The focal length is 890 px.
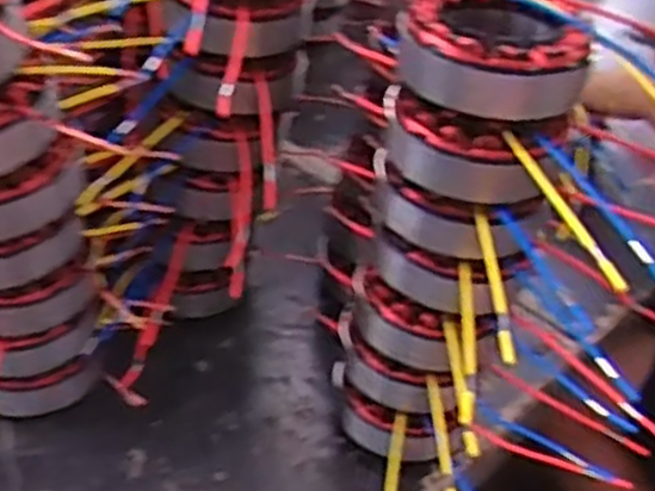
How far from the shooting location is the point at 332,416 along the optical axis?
0.554 meters

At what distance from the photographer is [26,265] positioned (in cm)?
44.4

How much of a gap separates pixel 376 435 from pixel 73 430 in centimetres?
18.1

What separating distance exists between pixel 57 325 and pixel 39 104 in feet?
0.446

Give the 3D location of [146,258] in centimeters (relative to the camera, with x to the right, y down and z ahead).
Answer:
(-11.5, 0.8, 55.8)

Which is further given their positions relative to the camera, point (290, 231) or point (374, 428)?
point (290, 231)

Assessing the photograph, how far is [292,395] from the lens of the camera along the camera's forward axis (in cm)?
56.4

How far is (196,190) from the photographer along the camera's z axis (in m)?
0.540

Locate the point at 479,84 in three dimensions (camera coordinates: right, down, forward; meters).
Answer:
(0.068, -0.072, 0.399)

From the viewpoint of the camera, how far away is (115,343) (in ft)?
1.791

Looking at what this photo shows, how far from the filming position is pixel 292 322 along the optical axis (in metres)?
0.611

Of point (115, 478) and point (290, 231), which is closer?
point (115, 478)

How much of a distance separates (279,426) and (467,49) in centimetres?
27.5

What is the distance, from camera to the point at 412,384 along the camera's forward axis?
489 millimetres

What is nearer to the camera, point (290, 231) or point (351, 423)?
point (351, 423)

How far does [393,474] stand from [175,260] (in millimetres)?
187

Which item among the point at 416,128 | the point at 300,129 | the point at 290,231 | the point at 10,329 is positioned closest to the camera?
the point at 416,128

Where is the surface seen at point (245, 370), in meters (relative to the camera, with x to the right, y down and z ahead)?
(-0.055, 0.082, 0.583)

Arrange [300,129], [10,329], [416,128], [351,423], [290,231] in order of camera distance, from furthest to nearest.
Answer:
[300,129]
[290,231]
[351,423]
[10,329]
[416,128]

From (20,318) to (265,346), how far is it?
17.6 centimetres

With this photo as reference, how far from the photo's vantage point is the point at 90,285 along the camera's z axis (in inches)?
19.69

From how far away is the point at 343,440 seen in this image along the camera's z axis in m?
0.540

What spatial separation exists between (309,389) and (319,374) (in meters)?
0.017
